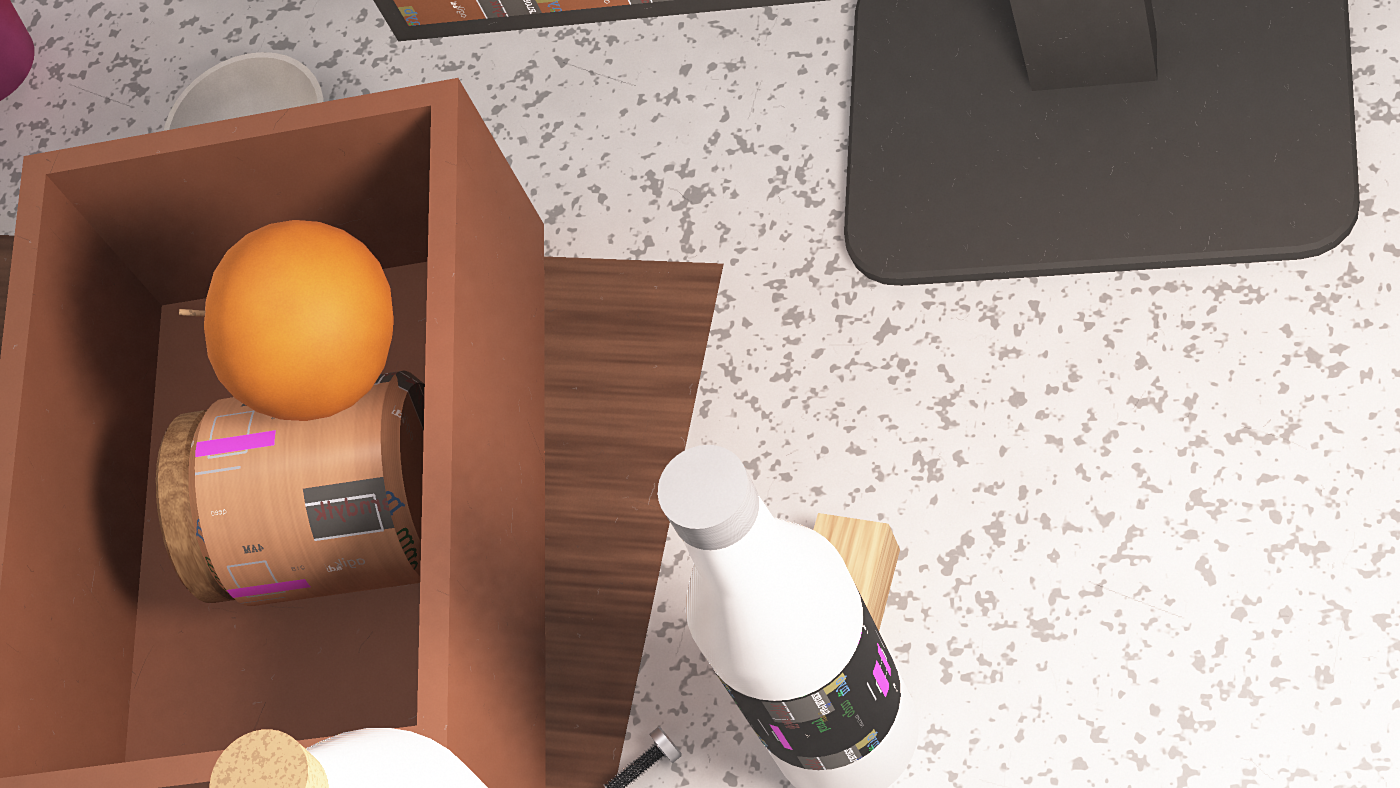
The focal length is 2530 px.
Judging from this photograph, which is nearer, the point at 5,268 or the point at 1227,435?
the point at 1227,435

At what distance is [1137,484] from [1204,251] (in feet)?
0.350

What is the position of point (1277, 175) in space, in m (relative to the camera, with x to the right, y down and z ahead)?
(0.244, -0.092, 1.072)

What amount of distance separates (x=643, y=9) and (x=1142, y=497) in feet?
0.958

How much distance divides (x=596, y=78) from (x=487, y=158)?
126mm

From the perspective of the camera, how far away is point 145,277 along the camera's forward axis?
1.175m

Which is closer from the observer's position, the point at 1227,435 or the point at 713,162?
the point at 1227,435

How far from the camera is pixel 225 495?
103.5cm

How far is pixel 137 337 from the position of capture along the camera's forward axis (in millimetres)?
1165

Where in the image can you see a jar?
(295,498)

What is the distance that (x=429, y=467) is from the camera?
38.56 inches

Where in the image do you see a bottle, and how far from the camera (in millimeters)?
(787, 631), 871 millimeters

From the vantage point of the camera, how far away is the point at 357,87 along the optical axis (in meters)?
1.233

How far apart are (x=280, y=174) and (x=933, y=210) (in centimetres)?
28.5

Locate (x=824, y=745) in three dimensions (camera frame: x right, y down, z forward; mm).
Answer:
(46, 131, 945)

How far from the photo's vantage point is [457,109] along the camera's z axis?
1057 millimetres

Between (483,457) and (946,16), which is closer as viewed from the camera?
(483,457)

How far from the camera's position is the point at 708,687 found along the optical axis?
1040 mm

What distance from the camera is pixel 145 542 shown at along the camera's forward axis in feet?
3.733
